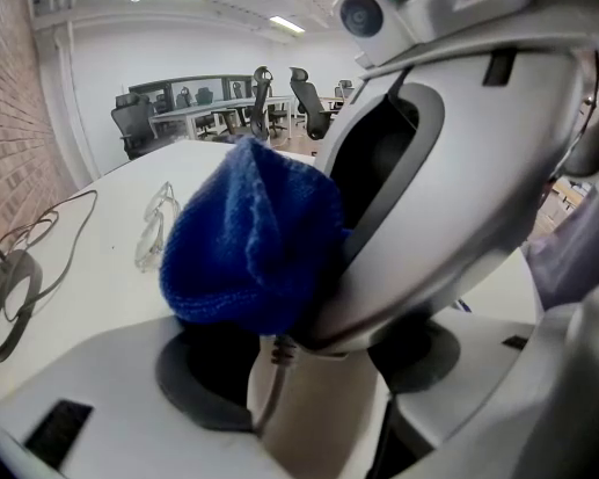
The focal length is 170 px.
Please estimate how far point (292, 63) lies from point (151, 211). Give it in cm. 530.8 cm.
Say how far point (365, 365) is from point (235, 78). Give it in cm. 519.9 cm.
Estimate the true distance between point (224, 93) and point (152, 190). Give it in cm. 472.8 cm.
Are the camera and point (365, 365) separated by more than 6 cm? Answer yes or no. Yes.
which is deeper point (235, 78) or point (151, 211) Point (235, 78).
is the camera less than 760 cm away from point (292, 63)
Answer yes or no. Yes.
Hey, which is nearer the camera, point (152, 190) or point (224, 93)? Point (152, 190).
